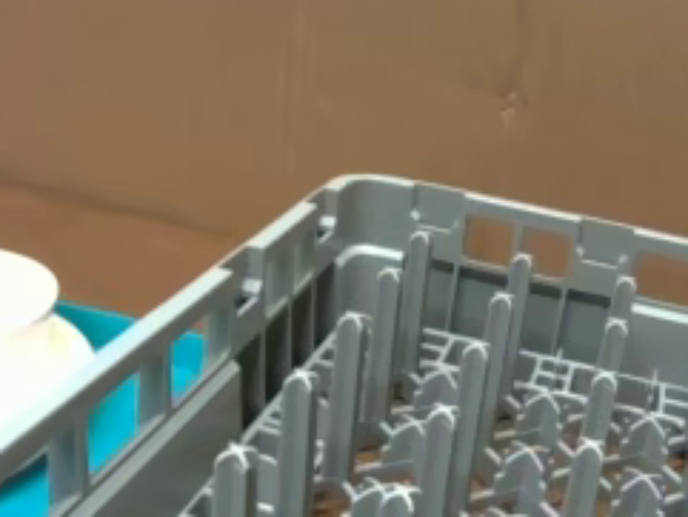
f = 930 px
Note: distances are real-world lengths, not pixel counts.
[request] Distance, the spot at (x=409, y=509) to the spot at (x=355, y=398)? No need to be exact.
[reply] 14 centimetres.
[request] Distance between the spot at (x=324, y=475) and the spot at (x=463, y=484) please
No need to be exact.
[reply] 6 centimetres.
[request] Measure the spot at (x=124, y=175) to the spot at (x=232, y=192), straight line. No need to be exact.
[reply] 9 centimetres.
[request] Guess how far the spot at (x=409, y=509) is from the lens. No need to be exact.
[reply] 27 centimetres.
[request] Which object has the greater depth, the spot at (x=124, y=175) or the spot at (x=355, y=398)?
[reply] The spot at (x=124, y=175).
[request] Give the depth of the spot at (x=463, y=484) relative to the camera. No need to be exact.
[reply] 39 centimetres.
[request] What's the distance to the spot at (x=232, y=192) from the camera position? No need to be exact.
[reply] 68 centimetres.
